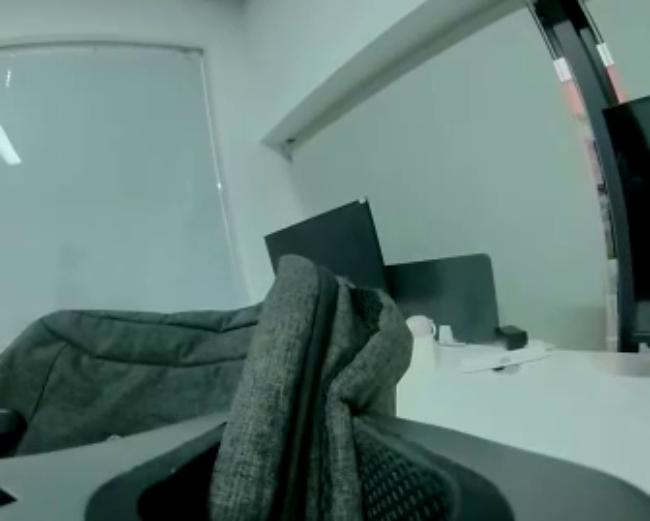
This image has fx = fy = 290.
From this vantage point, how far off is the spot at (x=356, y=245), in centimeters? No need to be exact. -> 83
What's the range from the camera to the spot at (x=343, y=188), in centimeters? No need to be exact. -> 131
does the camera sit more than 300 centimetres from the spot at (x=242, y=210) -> no
